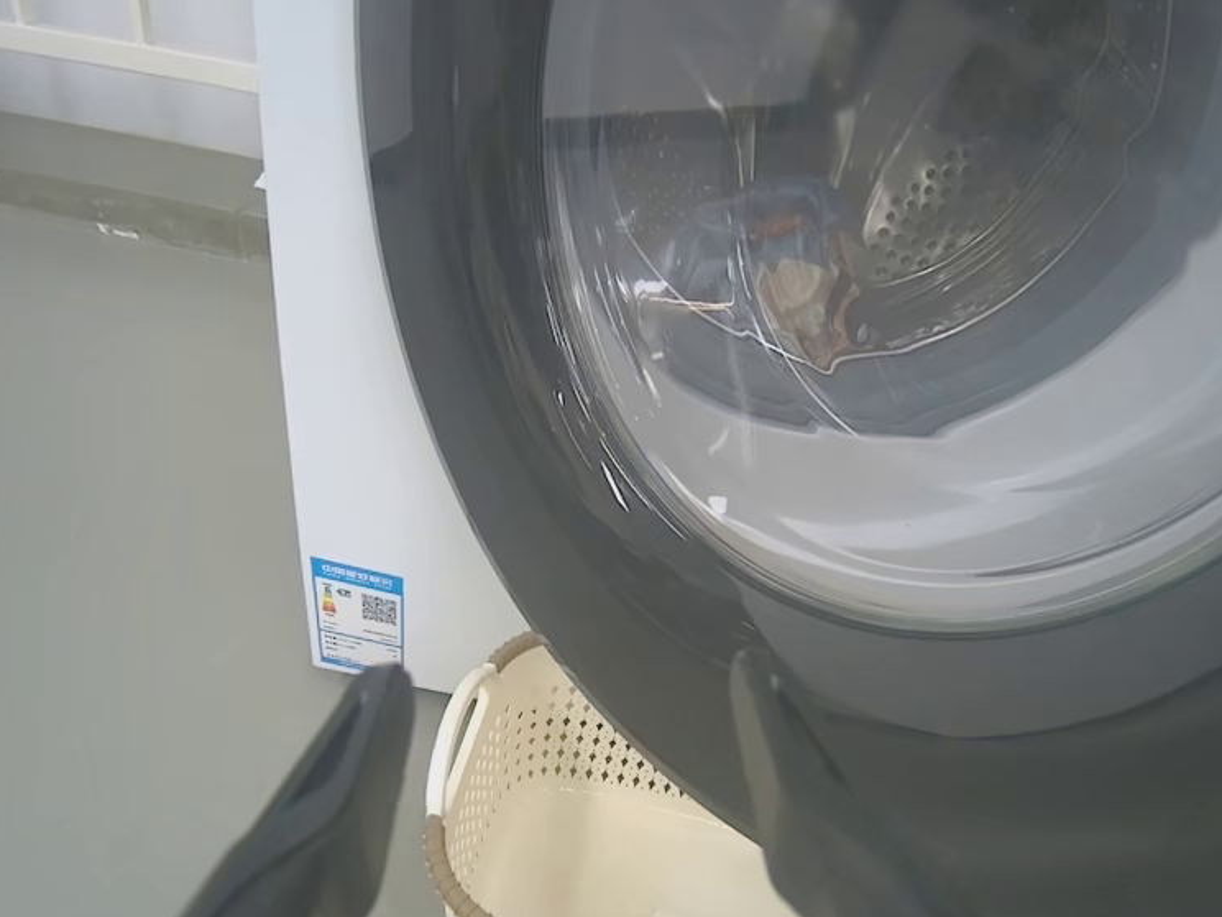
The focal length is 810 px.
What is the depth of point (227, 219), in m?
1.055
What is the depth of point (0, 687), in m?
0.578
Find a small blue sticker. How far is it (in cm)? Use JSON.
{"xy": [358, 595], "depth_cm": 56.4}
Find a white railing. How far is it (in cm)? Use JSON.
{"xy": [110, 48], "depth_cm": 101.7}
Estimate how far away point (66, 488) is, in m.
0.750
